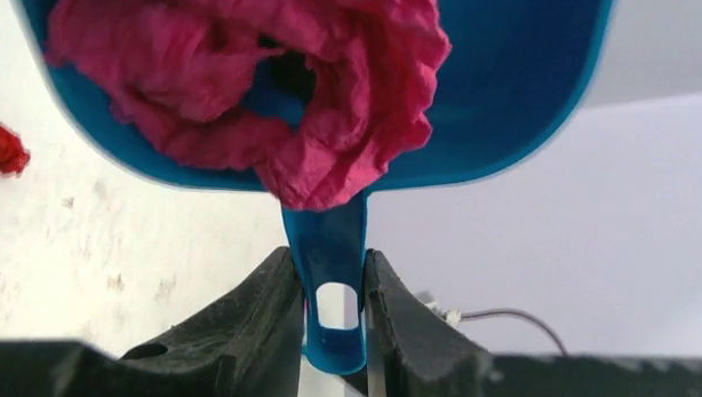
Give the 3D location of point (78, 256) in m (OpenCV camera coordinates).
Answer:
(-0.263, 0.056, 0.472)

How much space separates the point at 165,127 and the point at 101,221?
449 mm

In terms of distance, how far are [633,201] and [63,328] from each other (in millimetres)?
914

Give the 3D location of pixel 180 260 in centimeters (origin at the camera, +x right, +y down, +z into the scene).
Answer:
(-21.0, 7.6, 60.7)

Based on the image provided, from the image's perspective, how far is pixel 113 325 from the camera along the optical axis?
1.647ft

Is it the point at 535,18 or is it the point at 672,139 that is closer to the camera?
the point at 535,18

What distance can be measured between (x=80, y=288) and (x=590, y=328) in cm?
81.7

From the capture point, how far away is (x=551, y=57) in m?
0.108

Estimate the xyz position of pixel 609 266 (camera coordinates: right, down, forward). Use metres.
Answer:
(0.470, 0.123, 0.895)

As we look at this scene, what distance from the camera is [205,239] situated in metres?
0.656

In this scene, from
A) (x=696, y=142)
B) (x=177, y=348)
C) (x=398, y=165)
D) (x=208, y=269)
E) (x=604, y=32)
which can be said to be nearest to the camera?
(x=177, y=348)

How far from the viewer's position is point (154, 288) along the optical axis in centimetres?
56.0

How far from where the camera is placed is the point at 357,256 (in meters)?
0.128

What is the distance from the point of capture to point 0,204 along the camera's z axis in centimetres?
40.9

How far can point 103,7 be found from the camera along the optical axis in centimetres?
9.5

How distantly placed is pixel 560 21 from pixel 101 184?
0.504m

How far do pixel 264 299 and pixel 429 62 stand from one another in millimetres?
57

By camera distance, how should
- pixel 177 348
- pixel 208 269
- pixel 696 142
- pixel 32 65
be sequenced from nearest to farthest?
pixel 177 348, pixel 32 65, pixel 208 269, pixel 696 142

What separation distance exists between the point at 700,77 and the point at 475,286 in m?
0.569

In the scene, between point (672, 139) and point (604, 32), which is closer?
point (604, 32)

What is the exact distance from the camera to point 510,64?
0.116 metres

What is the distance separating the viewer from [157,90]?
9.9 centimetres

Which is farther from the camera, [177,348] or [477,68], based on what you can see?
[477,68]
